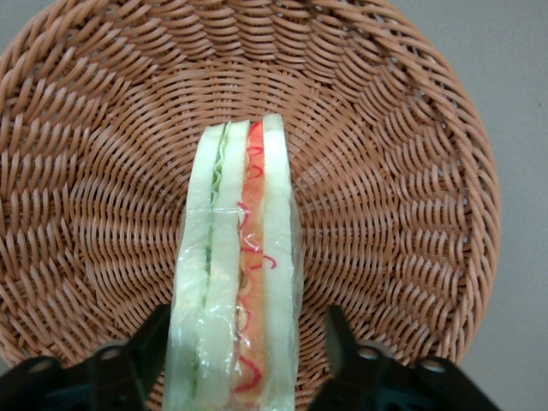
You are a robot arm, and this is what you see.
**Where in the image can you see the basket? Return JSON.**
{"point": [402, 188]}

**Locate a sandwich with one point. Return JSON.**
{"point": [239, 282]}

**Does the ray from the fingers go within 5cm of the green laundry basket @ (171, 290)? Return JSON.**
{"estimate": null}

